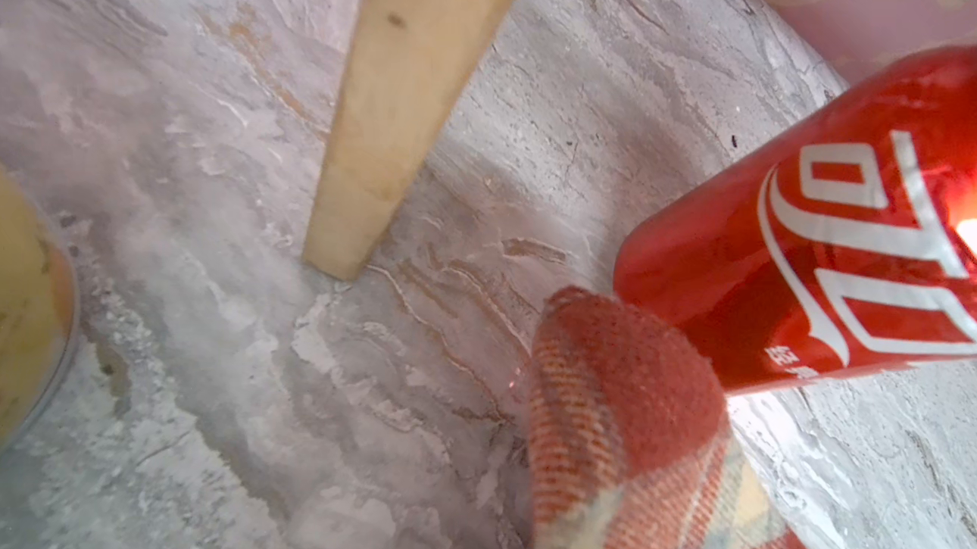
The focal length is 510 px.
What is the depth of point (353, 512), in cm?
12.7
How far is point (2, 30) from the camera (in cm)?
11.6
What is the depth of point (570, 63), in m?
0.204
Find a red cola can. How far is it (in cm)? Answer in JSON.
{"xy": [923, 229], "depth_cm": 9.6}
